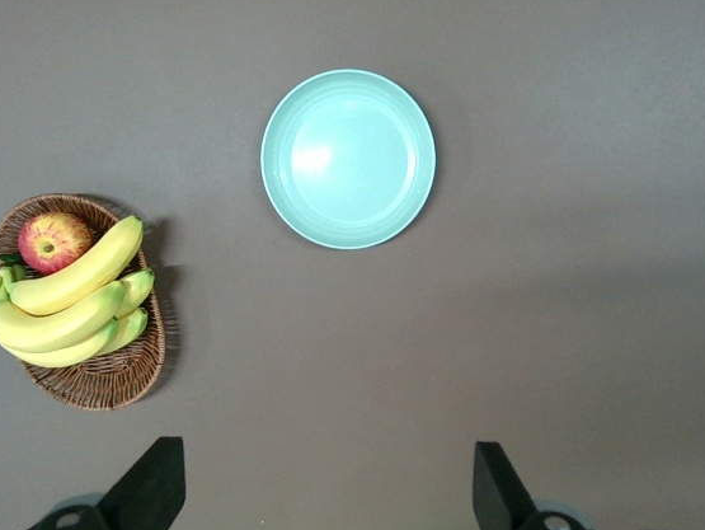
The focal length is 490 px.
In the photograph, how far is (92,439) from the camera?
680mm

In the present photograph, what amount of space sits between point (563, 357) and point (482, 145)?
282mm

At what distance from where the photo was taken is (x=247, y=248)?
2.021 feet

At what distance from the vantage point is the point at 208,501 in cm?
68.4

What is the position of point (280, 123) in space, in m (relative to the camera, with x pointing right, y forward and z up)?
(-0.083, 0.570, 0.161)

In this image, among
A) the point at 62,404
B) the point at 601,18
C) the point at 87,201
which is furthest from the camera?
the point at 62,404

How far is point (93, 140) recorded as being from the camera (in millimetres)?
606

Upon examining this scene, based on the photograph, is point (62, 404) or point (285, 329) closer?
point (285, 329)

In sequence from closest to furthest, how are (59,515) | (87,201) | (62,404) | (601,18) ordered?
(59,515), (601,18), (87,201), (62,404)

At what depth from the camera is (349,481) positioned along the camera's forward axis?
0.661 m

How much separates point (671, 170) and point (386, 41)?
0.358 metres

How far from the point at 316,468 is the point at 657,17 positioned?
2.223 feet

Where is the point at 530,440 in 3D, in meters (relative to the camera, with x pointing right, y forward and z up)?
(0.233, 0.631, -0.230)

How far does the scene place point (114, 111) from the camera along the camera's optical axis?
59.8cm

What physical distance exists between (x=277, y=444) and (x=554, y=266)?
1.403ft

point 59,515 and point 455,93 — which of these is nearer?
point 59,515

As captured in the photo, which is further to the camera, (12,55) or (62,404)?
(62,404)

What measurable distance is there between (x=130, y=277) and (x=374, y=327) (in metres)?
0.295

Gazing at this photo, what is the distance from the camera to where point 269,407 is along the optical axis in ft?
2.136

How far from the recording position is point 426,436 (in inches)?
25.25

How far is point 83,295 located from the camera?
21.74 inches

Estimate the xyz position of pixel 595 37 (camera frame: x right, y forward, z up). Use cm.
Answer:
(26.7, 54.3, 25.0)

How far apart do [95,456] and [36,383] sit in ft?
0.450
